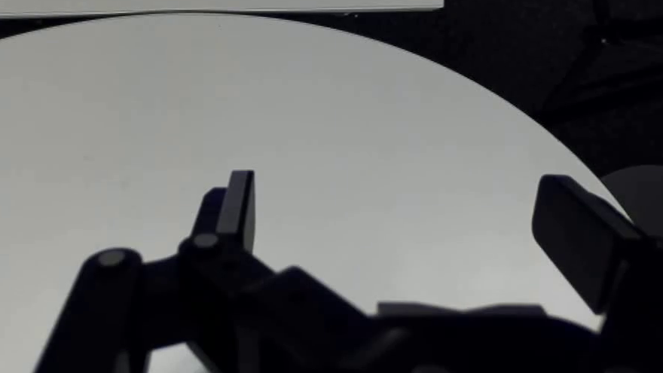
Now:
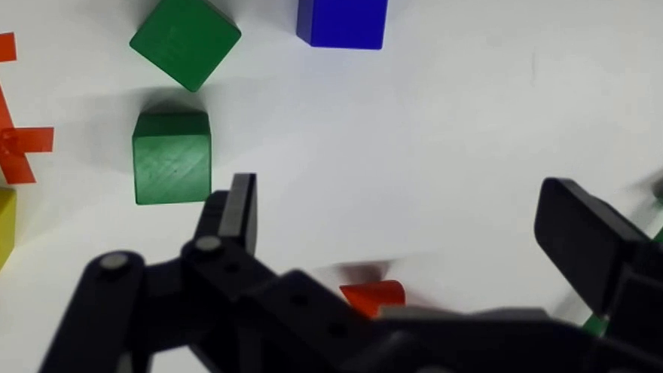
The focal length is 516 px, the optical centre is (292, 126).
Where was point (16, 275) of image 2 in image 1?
out of view
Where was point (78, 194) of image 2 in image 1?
out of view
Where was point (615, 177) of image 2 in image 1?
out of view
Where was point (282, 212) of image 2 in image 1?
out of view
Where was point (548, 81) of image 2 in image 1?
out of view
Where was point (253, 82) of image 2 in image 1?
out of view
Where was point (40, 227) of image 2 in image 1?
out of view
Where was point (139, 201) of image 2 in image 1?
out of view
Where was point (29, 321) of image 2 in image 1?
out of view
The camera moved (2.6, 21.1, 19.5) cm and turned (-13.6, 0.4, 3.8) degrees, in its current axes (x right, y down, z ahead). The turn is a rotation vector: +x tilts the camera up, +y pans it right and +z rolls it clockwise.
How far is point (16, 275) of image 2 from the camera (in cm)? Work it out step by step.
Match in image 1: out of view, so can't triangulate
Estimated depth ≈ 39.0 cm
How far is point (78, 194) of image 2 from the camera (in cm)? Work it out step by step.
Match in image 1: out of view, so can't triangulate
Estimated depth ≈ 38.1 cm
